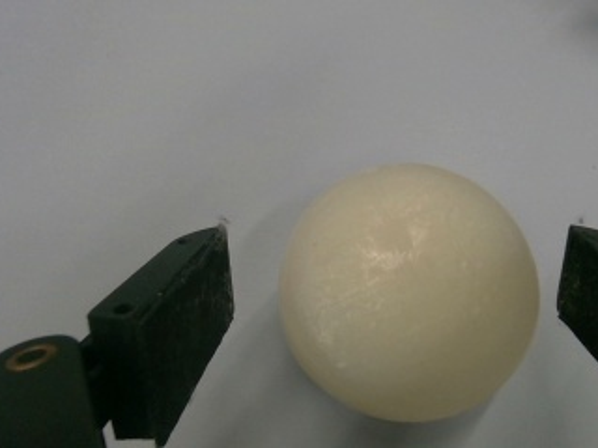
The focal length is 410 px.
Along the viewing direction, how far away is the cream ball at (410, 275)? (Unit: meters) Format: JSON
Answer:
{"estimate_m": 0.100}
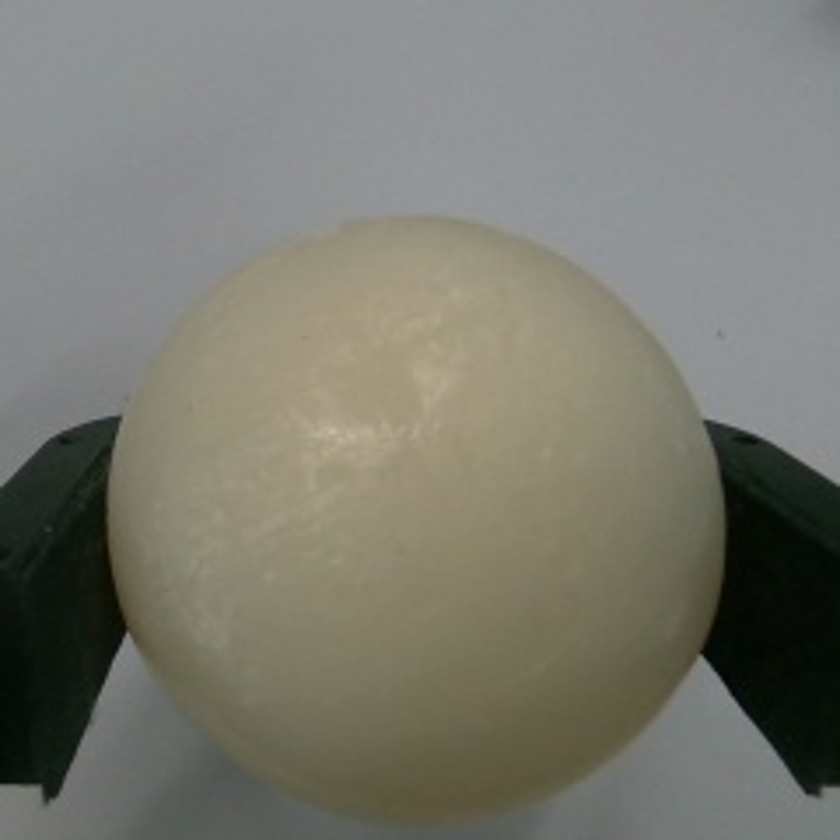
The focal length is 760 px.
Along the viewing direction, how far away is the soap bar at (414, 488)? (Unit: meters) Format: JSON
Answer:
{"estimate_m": 0.064}
